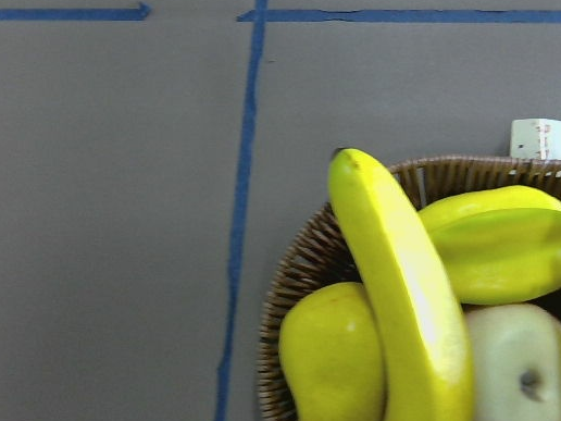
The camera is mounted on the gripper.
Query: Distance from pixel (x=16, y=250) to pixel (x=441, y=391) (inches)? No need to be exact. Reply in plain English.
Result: Pixel (x=441, y=391) and pixel (x=16, y=250) sit about 12 inches from each other.
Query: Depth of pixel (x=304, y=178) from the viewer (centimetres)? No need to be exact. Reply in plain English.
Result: From the viewpoint of this photo, pixel (x=304, y=178) is 35 centimetres away.
